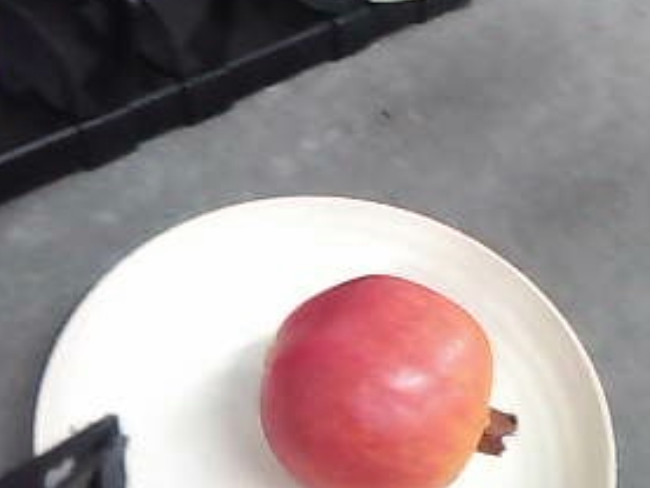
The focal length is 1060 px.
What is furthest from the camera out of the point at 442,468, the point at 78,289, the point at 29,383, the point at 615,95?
the point at 615,95

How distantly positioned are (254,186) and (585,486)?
0.20 metres

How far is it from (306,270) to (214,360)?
54 millimetres

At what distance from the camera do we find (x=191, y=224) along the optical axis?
0.43 metres

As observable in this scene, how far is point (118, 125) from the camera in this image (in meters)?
0.47

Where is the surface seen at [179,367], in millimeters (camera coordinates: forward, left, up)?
(415, 53, -46)

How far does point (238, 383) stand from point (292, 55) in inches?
7.28

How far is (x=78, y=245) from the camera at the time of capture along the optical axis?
0.45 m

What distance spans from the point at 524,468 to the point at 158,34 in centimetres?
25.5

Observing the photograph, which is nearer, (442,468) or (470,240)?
(442,468)

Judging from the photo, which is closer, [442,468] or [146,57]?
[442,468]

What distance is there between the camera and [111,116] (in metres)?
0.47

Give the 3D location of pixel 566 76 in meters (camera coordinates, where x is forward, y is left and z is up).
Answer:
(0.570, -0.132, 0.092)

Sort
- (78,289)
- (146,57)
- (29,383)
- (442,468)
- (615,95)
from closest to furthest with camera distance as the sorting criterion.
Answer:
(442,468) → (29,383) → (78,289) → (146,57) → (615,95)

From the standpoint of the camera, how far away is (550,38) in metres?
0.59

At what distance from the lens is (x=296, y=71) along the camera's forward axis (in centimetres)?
53.6

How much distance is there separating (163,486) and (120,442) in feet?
0.88

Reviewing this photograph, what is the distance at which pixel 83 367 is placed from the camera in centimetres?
39.6

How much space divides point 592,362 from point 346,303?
0.455 feet

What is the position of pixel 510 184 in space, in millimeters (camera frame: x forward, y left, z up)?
(511, -89, 29)

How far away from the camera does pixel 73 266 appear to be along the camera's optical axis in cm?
44.6

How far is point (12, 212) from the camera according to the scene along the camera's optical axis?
0.46 meters

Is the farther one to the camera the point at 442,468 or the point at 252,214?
the point at 252,214
